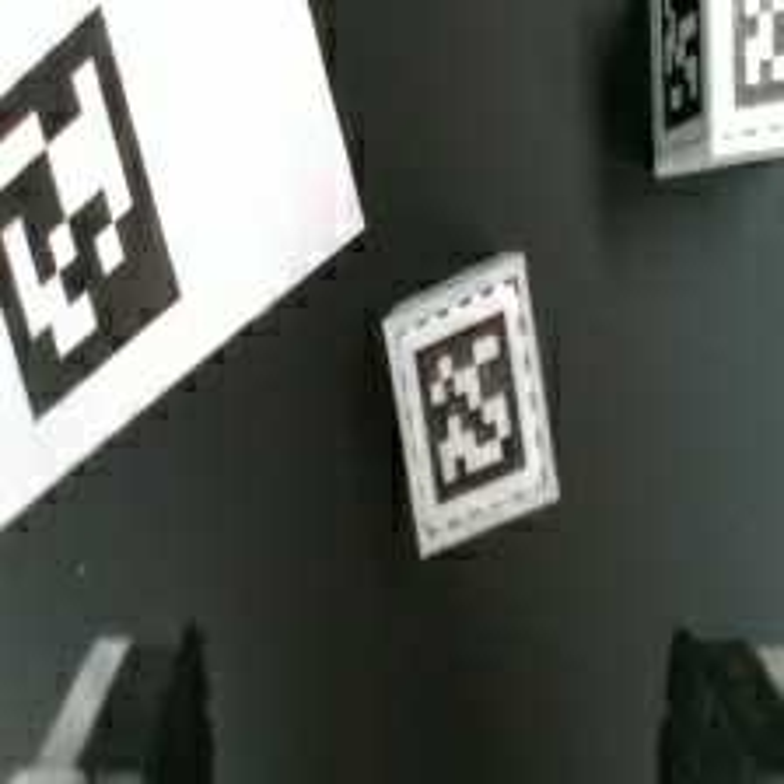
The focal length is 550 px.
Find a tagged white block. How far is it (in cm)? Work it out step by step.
Location: (463, 355)
Edge pixels: (402, 415), (543, 393)
Size in the image = sqrt((543 - 402)**2 + (415 - 393)**2) = 143 px
Physical size ~ 3.0 cm
Depth = focal length * physical size / size in the image = 550 * 3.0 / 143 = 11.5 cm
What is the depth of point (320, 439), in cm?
15.2
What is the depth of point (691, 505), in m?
0.147
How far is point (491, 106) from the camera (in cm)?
14.3
